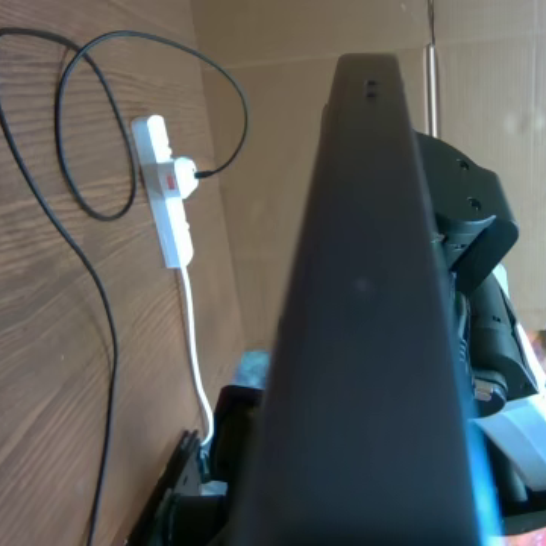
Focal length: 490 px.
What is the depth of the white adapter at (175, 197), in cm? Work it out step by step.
Actual size ~ 20.2 cm
Edges: (154, 115), (191, 257)
Size in pixels = sqrt((191 - 154)**2 + (257 - 115)**2) = 147 px
Distance from the camera = focal length * actual size / size in pixels = 490 * 20.2 / 147 = 67.3 cm
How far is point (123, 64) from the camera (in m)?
0.61
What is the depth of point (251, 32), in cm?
92.9
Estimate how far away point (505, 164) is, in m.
0.97
